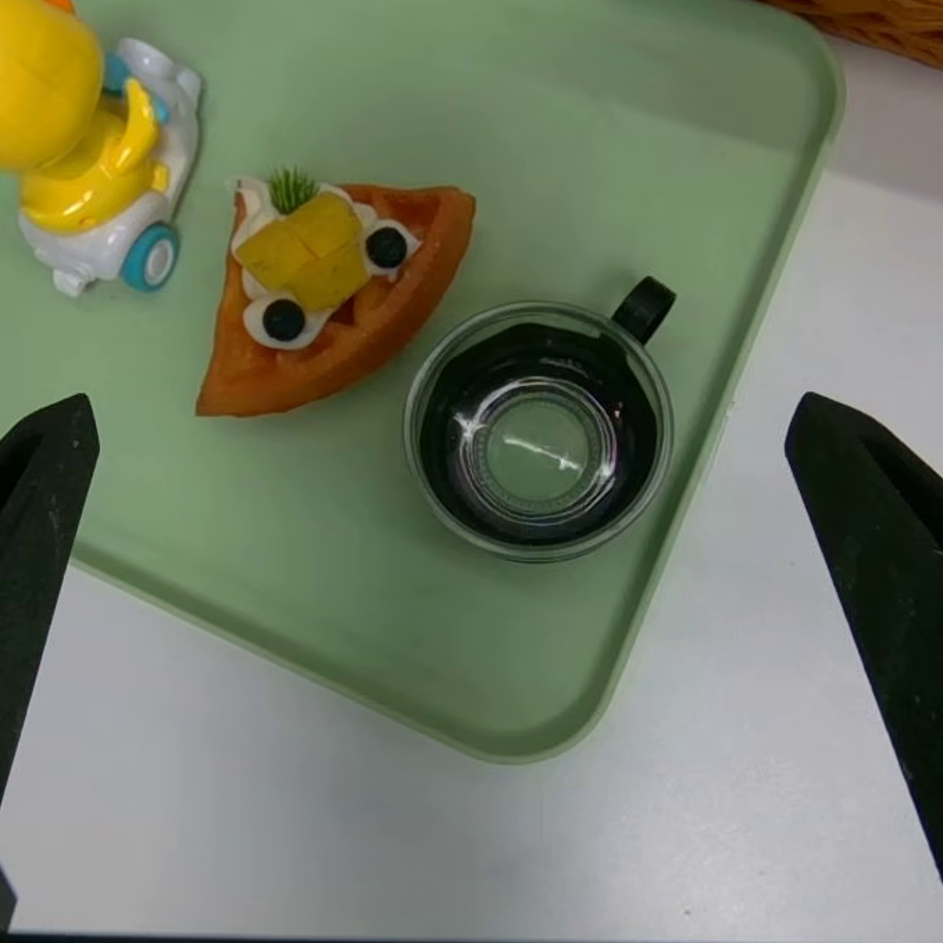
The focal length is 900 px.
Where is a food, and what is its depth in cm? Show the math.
Position in the image: (345, 257)
Opposite edges: (318, 399), (359, 185)
Size in pixels = √((359 − 318)² + (399 − 185)²) = 218 px
True size ≈ 7.2 cm
Distance = focal length × true size ÷ size in pixels = 900 × 7.2 ÷ 218 = 29.7 cm
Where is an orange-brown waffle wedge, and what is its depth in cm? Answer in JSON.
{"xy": [264, 382], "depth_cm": 29.6}
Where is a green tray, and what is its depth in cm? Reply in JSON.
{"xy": [610, 97], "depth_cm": 32.1}
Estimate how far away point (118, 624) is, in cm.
33.2
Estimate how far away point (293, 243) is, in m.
0.276
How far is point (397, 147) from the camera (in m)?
0.334
